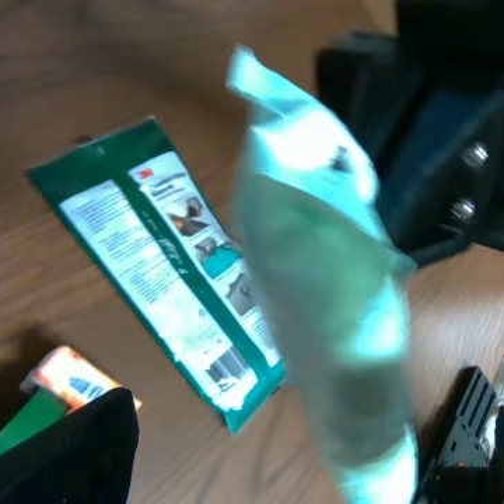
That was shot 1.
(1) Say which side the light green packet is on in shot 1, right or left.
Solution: left
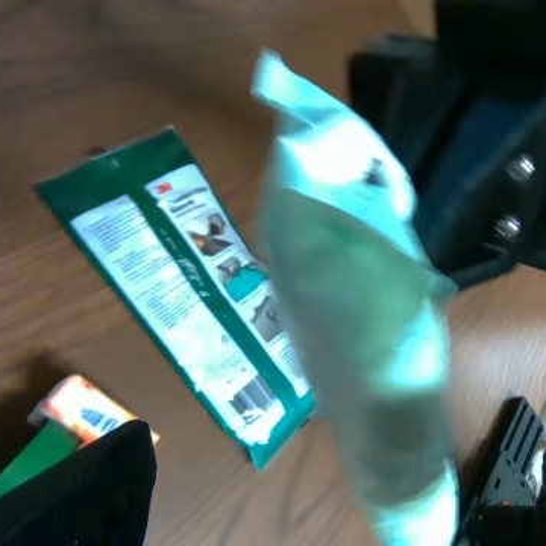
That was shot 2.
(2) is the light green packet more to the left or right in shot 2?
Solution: left
